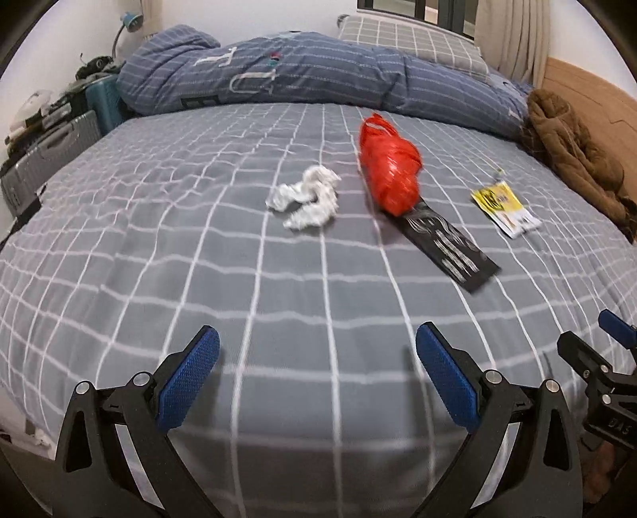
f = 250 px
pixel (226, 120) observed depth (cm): 50.2
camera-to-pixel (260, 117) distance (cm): 49.9
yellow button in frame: no
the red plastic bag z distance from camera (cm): 18.0
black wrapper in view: yes
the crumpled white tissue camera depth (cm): 21.0
